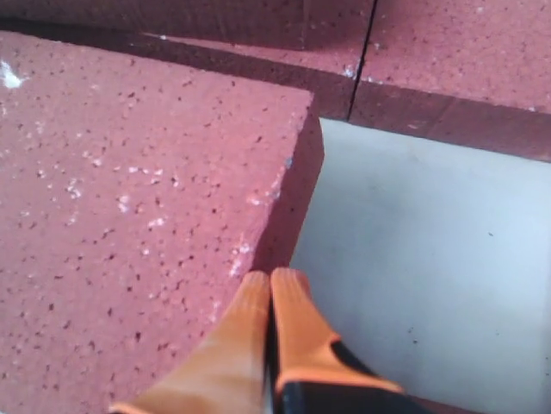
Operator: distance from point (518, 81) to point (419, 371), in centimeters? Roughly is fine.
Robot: Straight line: 13 centimeters.
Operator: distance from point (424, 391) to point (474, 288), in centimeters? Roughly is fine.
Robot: Straight line: 5 centimeters.
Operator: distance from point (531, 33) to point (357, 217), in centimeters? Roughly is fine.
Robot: Straight line: 11 centimeters.
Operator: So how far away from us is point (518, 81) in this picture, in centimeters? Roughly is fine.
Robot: 17 centimeters.
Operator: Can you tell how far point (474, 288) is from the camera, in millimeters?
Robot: Roughly 198 millimeters.
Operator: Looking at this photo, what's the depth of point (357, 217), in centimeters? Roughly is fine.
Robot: Depth: 21 centimeters.
